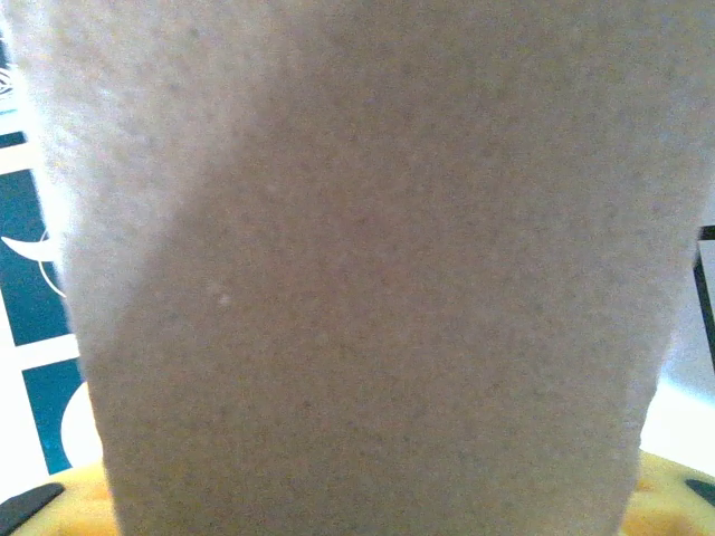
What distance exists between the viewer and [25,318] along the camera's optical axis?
65.9 cm

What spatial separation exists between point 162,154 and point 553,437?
0.058m

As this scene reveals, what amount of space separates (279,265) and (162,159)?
0.017m

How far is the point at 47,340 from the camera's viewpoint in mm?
662

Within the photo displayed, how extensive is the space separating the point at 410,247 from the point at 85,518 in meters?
0.054

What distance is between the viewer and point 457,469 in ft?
0.181

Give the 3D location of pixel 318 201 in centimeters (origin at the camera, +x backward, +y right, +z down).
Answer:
(-5.0, -0.4, -0.8)

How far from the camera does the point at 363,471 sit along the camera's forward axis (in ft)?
0.181

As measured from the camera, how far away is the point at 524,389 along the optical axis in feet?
0.180

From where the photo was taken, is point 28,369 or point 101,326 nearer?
point 101,326

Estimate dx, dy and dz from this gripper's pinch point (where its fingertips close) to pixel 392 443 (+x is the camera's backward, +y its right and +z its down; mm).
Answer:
(39, 2, -13)

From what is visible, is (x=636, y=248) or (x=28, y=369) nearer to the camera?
(x=636, y=248)

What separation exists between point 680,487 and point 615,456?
0.039 feet

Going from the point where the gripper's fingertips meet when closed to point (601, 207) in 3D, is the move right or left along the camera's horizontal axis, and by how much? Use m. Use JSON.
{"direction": "right", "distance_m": 0.026}

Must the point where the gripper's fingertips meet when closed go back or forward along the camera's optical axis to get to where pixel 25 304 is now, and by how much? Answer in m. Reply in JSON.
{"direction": "forward", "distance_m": 0.571}

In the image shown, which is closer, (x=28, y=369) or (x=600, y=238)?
(x=600, y=238)

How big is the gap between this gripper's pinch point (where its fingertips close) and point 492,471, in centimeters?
4.1

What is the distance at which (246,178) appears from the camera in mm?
49

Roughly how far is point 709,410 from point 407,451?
0.431 ft

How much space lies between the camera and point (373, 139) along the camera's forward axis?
4.9cm

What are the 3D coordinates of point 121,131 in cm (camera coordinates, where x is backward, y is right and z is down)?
(-4.7, -2.5, -1.5)

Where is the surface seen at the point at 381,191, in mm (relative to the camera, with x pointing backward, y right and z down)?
(-50, 3, -9)

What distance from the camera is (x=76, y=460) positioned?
631mm

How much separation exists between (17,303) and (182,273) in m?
0.786

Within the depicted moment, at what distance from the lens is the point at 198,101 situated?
4.7cm
